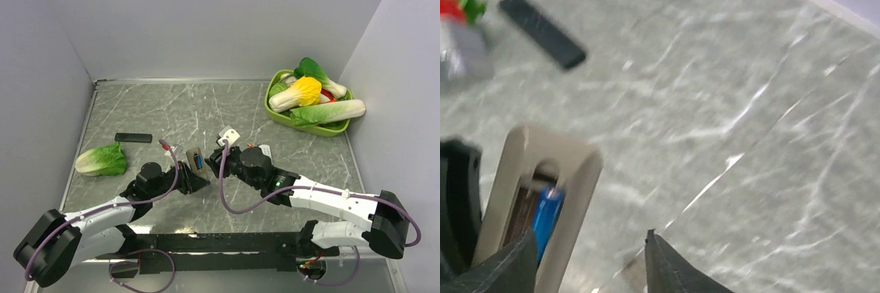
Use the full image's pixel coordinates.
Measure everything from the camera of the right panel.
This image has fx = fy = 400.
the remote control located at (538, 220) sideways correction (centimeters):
left by 2.6
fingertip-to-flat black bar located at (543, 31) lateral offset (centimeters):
left by 7.5
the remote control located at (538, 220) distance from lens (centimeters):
19.1
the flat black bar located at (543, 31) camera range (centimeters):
50.1
